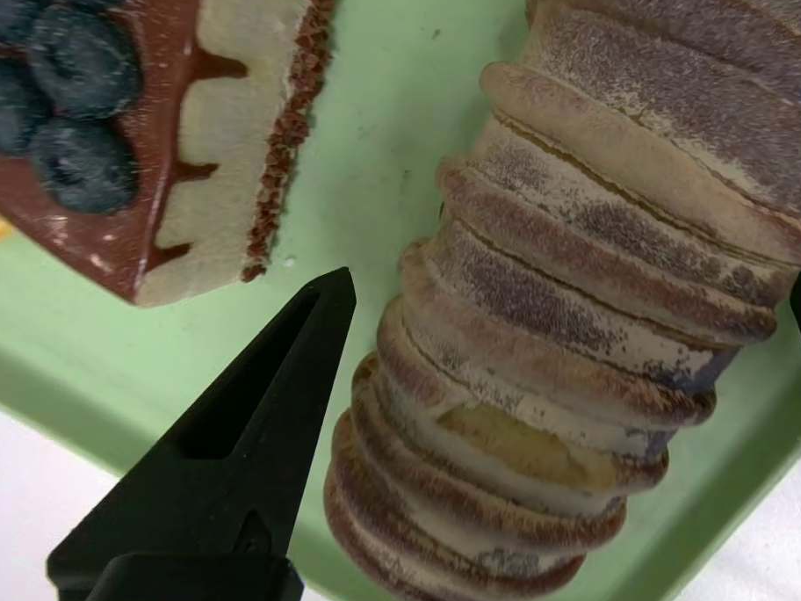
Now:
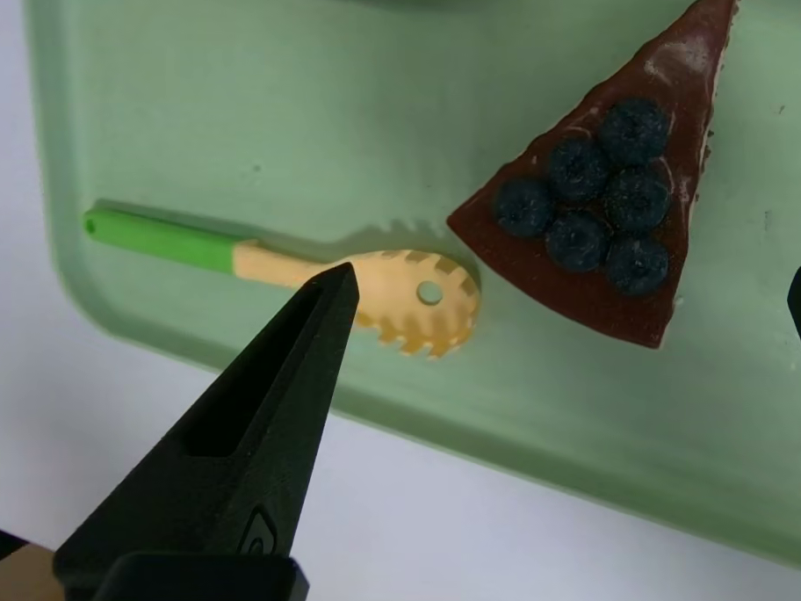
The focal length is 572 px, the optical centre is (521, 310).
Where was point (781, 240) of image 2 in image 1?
[410, 213]
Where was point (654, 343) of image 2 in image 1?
[126, 293]
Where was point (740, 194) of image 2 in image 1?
[368, 138]
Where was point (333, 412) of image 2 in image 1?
out of view
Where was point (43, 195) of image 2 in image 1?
out of view
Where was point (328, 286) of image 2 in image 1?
on the gripper
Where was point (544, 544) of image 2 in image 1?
hidden
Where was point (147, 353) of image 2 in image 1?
out of view
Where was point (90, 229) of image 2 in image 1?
out of view
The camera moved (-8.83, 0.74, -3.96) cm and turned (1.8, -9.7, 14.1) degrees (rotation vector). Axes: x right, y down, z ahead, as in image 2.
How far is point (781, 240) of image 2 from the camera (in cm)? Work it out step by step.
Same point in image 1: (410, 213)
Lens distortion: small
Without the rotation = (410, 213) rotated by (-1.8, 9.7, -14.1) degrees = (490, 251)
Parallax in x = 490 - 781 = -291 px
Pixels from centre = 490 - 521 = -31 px
Depth = (focal length * move right - pixels from centre * move ahead) / parallax = (572 * (-8.83) - (-31) * (-3.96)) / (-291) = (-5050.76 - 122.76) / (-291) = -5173.52 / (-291) = 17.8 cm
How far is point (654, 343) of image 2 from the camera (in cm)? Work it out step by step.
Same point in image 1: (126, 293)
Lens distortion: small
Without the rotation = (126, 293) rotated by (-1.8, 9.7, -14.1) degrees = (263, 388)
Parallax in x = 263 - 654 = -391 px
Pixels from centre = 263 - 521 = -258 px
Depth = (focal length * move right - pixels from centre * move ahead) / parallax = (572 * (-8.83) - (-258) * (-3.96)) / (-391) = (-5050.76 - 1021.68) / (-391) = -6072.44 / (-391) = 15.5 cm
